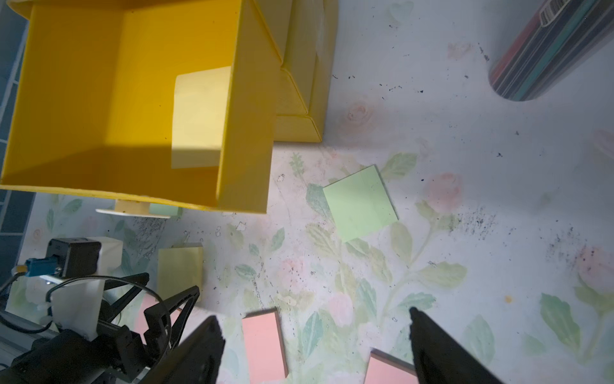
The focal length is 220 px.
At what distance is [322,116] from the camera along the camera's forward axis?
0.302 metres

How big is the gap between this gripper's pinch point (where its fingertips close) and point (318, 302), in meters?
0.210

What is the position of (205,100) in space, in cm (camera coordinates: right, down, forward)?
(-8.5, -7.5, 17.5)

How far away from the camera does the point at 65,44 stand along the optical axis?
177 mm

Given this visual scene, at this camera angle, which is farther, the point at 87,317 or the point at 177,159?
the point at 87,317

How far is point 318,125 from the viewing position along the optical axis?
28.7 cm

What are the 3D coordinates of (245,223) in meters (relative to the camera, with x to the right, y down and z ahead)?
(-0.101, 0.035, 0.334)

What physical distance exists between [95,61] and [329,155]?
26.0cm

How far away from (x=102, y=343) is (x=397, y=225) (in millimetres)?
347

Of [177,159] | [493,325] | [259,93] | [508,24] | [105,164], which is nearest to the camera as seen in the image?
[259,93]

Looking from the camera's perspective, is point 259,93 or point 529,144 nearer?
point 259,93

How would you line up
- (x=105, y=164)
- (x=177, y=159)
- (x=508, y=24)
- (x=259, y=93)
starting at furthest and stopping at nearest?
(x=508, y=24) > (x=105, y=164) > (x=177, y=159) > (x=259, y=93)

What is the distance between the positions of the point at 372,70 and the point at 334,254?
0.257m

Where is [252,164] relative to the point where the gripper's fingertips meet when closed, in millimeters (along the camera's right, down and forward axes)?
(-38, -71, 44)

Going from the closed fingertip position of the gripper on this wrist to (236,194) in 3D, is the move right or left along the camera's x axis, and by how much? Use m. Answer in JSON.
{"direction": "left", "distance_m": 0.043}

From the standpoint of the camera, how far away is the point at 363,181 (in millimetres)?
295

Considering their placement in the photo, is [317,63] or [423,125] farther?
[423,125]

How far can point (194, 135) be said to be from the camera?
175 mm

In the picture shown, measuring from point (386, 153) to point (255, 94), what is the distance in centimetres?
21.2

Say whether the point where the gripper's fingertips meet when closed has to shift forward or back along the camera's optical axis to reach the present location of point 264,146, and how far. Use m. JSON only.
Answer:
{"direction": "forward", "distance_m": 0.059}

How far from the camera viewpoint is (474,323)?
0.803 ft

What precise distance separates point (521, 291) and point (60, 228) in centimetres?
76.3

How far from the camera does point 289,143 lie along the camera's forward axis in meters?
0.335

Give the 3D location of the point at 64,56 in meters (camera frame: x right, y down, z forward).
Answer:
(-0.202, -0.109, 0.177)

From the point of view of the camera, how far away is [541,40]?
0.667ft

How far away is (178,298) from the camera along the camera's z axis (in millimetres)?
263

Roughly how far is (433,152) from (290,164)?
19.8 cm
